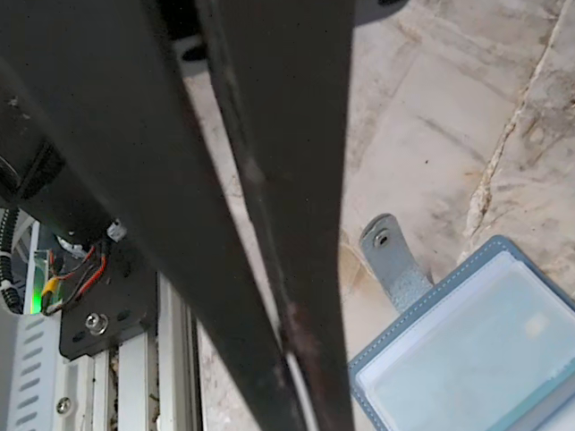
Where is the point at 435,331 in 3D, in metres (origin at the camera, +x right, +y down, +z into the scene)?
(0.070, 0.051, 0.273)

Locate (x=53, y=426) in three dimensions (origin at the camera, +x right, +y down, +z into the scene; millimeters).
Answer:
(-141, 122, 370)

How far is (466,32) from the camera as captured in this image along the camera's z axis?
38.2 cm

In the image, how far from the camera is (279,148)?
0.076 meters

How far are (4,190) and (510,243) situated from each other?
0.282 metres

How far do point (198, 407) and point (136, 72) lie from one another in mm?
285

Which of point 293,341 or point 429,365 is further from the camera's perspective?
point 429,365

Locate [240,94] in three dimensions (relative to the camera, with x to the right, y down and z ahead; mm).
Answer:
(-5, -12, 74)

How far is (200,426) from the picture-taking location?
12.64 inches

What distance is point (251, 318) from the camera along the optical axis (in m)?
0.080

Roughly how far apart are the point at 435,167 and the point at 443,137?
0.019m

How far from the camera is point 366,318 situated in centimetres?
30.5

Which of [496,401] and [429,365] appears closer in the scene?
[496,401]

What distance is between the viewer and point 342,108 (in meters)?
0.076

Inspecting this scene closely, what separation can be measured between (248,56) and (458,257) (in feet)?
0.808

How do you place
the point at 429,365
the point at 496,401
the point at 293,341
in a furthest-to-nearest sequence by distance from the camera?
1. the point at 429,365
2. the point at 496,401
3. the point at 293,341

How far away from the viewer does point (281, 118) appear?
7.5 centimetres

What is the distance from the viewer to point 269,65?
0.073 metres

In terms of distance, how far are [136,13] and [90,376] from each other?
34.5cm

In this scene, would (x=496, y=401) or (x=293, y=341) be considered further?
(x=496, y=401)

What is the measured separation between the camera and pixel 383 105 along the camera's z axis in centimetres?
38.4

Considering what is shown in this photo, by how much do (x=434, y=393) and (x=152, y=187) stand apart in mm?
214

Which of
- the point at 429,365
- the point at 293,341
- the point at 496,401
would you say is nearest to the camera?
the point at 293,341
